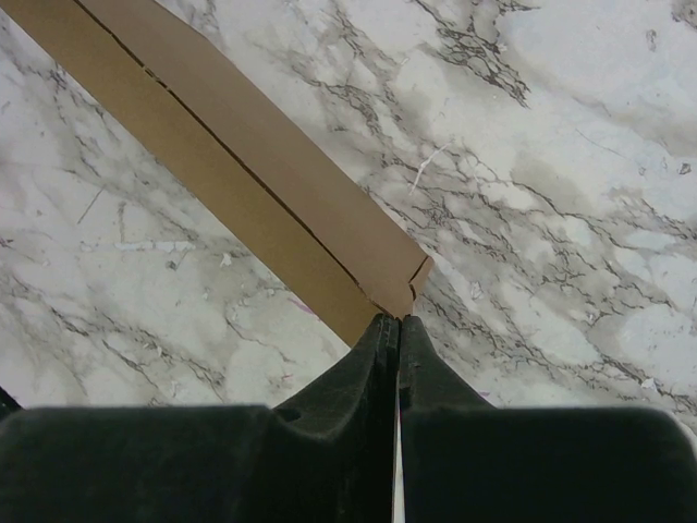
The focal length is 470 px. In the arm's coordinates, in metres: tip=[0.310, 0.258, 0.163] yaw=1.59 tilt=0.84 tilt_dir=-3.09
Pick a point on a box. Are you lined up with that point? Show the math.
Box: pixel (291, 206)
Spot straight below the gripper: (421, 285)
Gap right in the picture ~ -0.038 m
Gap up in the picture ~ 0.039 m
Picture right, in the arm's axes = (cos(yaw), sin(yaw)) = (cos(1.59), sin(1.59)) = (-0.019, 1.000)
Picture up, in the arm's axes = (-sin(yaw), cos(yaw)) = (-1.000, -0.019)
Move = gap right * picture right + gap up * picture up = -0.038 * (-0.019, 1.000) + 0.039 * (-1.000, -0.019) = (-0.038, -0.039) m
Goal = tip + move = (0.310, 0.258) + (-0.038, -0.039) = (0.272, 0.219) m
Distance to move = sqrt((-0.038)**2 + (-0.039)**2) = 0.054 m
Lined up (within 0.02 m)? 0.054 >= 0.02, so no
